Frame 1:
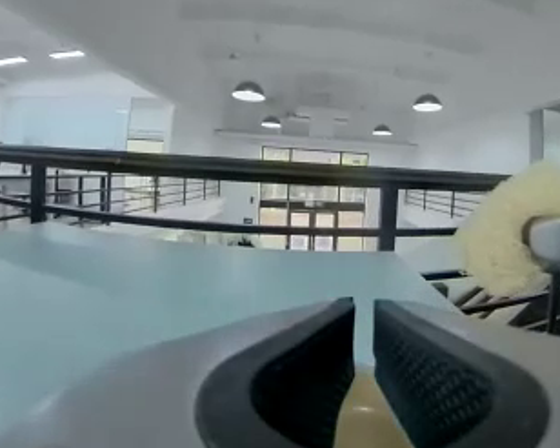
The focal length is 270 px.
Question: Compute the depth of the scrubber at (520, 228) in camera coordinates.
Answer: I'd say 0.12 meters.

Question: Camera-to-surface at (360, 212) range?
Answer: About 7.79 meters from the camera.

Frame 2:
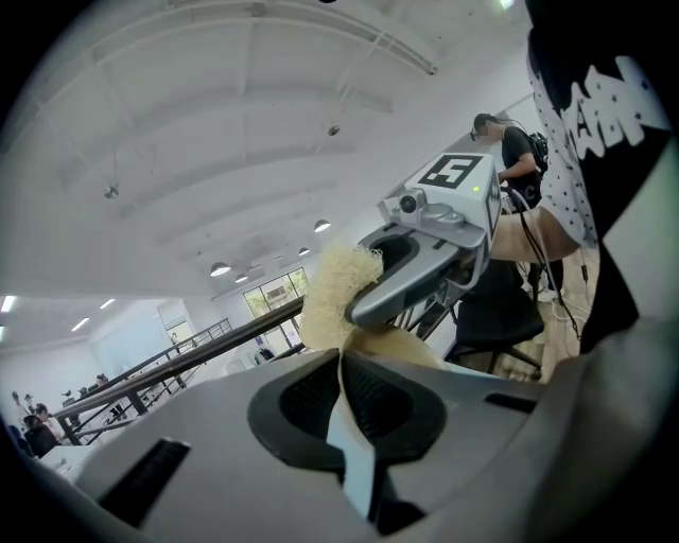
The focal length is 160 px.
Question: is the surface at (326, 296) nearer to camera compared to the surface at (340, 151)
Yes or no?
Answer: yes

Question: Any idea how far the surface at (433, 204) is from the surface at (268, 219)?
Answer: I'd say 5.74 meters.

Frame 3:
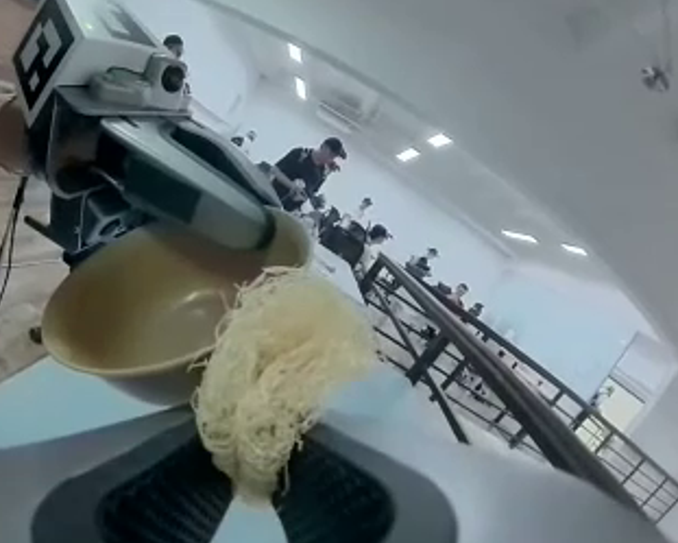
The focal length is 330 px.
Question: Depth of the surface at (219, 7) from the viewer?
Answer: 2.34 meters or so.

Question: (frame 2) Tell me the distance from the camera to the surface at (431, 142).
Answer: 2.36 meters, roughly.

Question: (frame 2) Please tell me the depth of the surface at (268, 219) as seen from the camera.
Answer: It's 5.06 meters away.

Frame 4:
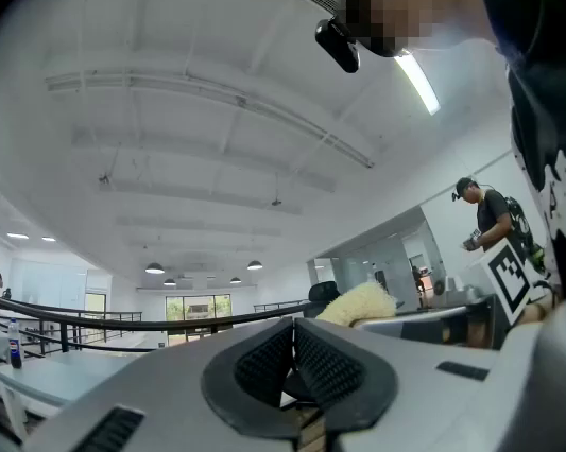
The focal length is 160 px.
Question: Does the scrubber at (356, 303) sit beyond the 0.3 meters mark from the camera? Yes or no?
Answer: no

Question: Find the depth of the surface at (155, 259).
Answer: I'd estimate 5.57 meters.

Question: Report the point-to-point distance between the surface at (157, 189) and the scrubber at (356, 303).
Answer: Estimated: 4.56 meters.

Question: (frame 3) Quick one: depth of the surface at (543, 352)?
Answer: 5.57 meters or so.

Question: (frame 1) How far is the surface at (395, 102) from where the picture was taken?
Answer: The surface at (395, 102) sits about 5.80 meters away.

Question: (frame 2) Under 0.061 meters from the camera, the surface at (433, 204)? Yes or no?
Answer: no

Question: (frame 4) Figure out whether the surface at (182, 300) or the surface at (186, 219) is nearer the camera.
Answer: The surface at (186, 219) is closer.

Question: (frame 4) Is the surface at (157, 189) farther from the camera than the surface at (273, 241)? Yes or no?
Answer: no

